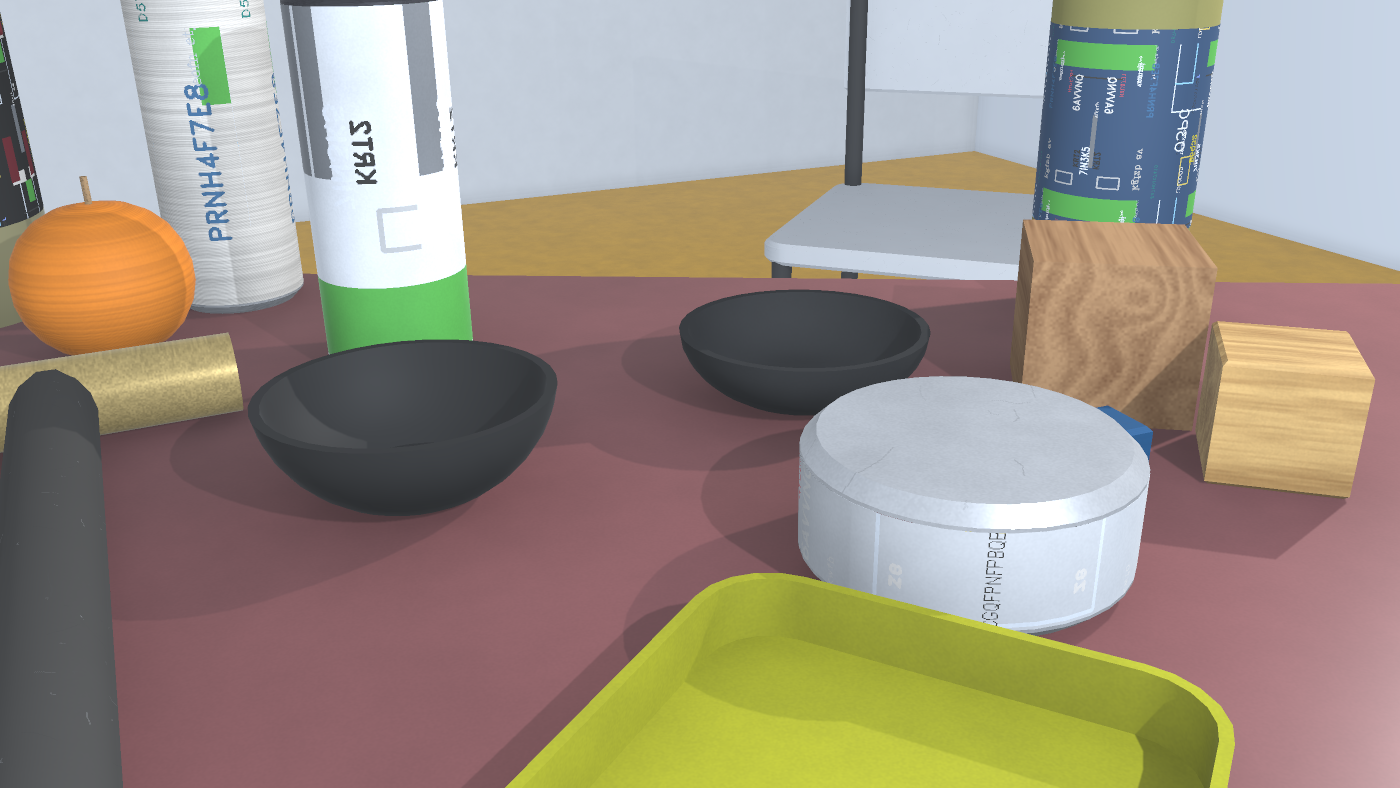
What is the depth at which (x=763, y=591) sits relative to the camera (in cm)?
26.7

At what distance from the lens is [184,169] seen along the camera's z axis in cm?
47.7

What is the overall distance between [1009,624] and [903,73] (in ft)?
5.57

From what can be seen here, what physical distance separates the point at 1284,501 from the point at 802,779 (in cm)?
18.6

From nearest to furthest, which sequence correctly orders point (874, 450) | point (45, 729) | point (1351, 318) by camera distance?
point (45, 729)
point (874, 450)
point (1351, 318)

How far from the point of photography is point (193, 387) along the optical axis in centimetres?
38.6

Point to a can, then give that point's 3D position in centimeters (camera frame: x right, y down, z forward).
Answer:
(973, 500), at (6.0, 2.3, 26.2)

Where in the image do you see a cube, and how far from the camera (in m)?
(1114, 316), 0.371 m

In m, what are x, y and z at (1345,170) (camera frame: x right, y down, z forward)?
(1.701, -0.589, 3.137)

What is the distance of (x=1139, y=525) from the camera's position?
11.04 inches

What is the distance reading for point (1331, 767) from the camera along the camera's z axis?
232 millimetres

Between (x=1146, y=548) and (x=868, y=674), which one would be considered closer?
(x=868, y=674)

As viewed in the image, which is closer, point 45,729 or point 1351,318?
point 45,729

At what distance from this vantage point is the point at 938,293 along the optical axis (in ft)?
1.70

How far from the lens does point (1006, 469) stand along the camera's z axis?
0.908 ft

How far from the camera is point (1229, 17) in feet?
11.14

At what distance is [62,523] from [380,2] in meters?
0.19

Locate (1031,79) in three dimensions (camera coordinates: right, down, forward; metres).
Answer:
(0.498, -0.472, 1.788)

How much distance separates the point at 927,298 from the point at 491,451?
257 millimetres
